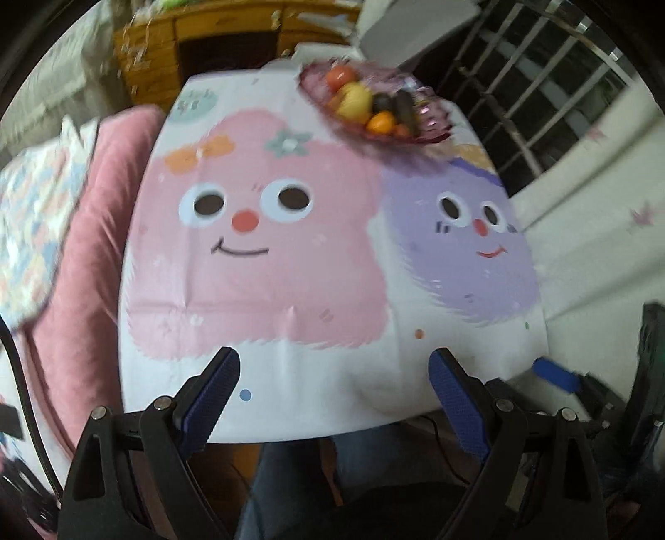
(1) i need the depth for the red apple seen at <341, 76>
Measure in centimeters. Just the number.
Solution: 32.9
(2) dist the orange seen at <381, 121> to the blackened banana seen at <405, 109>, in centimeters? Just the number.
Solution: 6.8
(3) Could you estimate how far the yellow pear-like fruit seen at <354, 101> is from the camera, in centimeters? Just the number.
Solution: 29.7
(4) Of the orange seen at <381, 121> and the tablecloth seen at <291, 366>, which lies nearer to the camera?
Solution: tablecloth
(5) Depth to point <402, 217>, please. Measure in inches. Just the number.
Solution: 13.7
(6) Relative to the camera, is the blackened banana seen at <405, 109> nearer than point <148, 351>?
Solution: no
